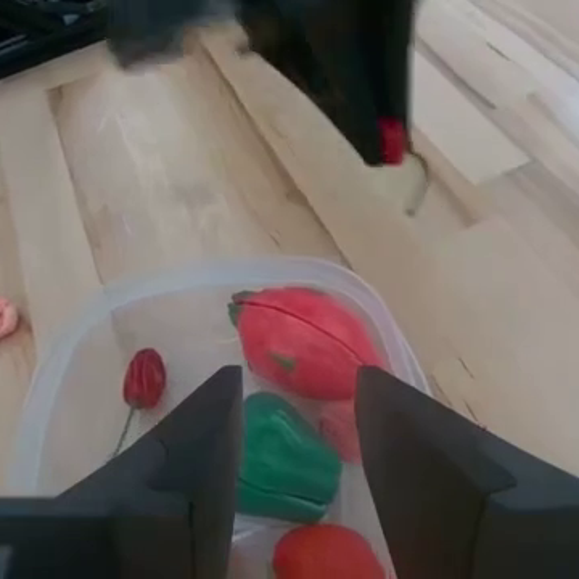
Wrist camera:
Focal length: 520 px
Q: If a cover slid in from the right edge of the image, would the green pepper at (285, 459) be hidden before or after the small red cherry at (142, 378)?
A: before
Q: Cutting the print down the middle and keeping only the right piece, would you still have most of the small red cherry at (142, 378)?
A: no
